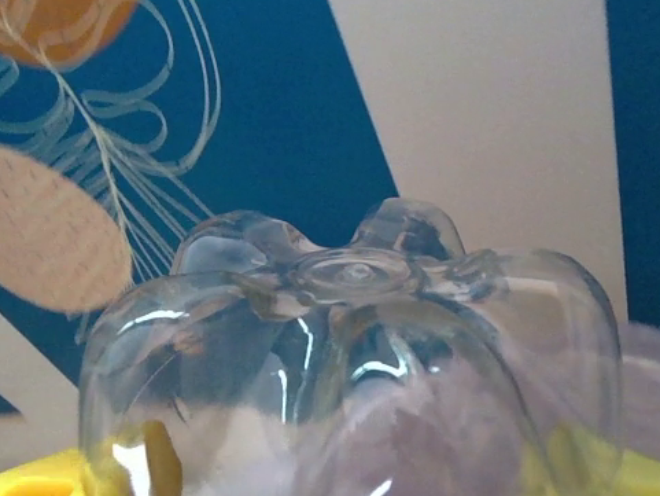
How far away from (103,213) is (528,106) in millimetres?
301

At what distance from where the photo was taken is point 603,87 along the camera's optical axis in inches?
10.44

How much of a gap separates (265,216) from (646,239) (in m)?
0.238

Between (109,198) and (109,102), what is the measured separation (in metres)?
0.078

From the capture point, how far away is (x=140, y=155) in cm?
36.1

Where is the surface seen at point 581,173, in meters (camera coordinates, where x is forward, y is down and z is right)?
(0.297, -0.041, 0.140)

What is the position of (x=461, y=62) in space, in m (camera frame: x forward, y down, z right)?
(0.274, -0.094, 0.067)

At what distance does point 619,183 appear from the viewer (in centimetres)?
29.4

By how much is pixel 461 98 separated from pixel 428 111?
0.019 metres

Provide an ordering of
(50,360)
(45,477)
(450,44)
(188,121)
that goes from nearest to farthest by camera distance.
(45,477)
(450,44)
(188,121)
(50,360)

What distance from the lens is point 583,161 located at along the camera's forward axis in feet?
0.956

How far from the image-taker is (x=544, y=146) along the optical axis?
0.957 feet

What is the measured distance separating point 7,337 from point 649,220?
573 millimetres

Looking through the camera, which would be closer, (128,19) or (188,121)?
(128,19)

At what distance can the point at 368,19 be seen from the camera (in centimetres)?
27.2

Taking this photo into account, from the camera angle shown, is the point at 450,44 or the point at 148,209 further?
the point at 148,209

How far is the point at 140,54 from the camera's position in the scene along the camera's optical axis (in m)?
0.313

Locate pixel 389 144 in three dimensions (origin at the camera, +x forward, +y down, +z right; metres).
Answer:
(0.313, -0.059, 0.034)

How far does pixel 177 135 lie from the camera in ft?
1.127

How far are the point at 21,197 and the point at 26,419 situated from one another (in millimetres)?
375

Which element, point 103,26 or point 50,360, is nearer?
point 103,26

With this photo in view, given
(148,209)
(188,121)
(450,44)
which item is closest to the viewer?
(450,44)

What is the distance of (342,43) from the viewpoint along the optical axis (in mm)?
283
